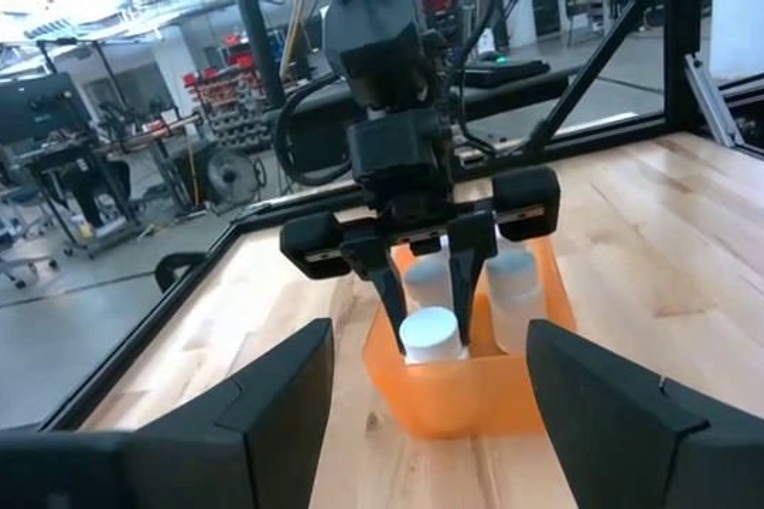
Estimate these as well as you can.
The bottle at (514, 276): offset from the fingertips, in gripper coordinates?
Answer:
right by 76 mm, down by 65 mm, forward by 200 mm
